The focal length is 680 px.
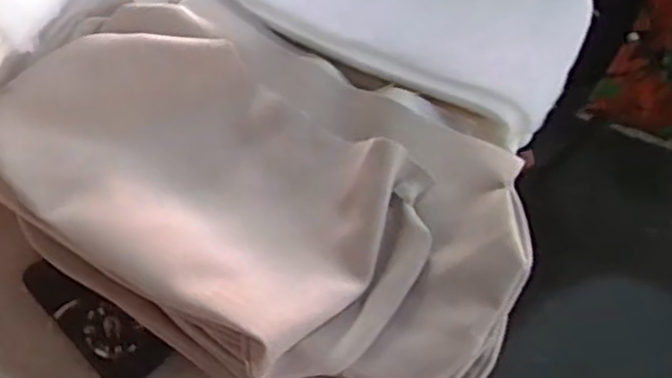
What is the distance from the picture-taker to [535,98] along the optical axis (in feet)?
2.29

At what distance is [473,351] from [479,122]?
21.6 cm

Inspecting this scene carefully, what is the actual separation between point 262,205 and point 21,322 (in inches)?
10.91

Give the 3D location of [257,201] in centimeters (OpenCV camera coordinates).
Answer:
(-7.3, 1.2, 62.6)

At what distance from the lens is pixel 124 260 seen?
1.805 feet

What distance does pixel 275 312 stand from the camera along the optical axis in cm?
54.4

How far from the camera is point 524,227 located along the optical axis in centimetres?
60.5

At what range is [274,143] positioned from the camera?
659 mm

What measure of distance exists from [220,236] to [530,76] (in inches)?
13.34

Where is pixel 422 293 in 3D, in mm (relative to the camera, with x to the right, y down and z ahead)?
(69, 88, 598)

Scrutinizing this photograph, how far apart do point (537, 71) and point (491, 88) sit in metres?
0.04

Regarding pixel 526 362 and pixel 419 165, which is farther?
pixel 526 362

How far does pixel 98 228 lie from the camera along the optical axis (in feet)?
1.82

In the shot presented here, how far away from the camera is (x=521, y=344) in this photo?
1.48m

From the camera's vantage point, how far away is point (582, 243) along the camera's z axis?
174.2cm

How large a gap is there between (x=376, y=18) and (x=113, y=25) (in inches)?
11.55

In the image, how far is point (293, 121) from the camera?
2.267 feet

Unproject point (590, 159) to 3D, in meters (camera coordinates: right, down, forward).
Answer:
(0.531, -0.061, 1.613)

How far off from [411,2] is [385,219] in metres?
0.28
